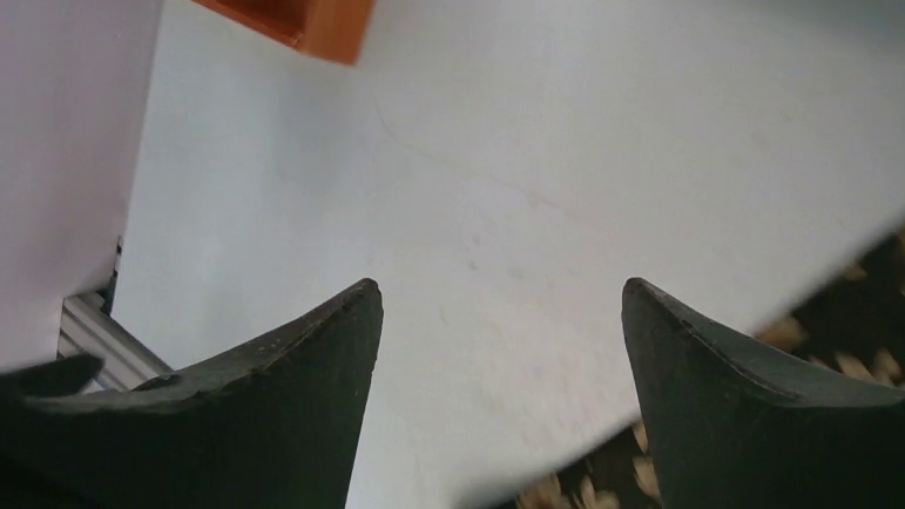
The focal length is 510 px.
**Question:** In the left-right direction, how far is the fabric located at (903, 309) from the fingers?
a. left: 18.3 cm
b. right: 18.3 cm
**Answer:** b.

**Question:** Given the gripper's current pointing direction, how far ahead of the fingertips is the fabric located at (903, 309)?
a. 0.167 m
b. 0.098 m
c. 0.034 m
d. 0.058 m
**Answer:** c.

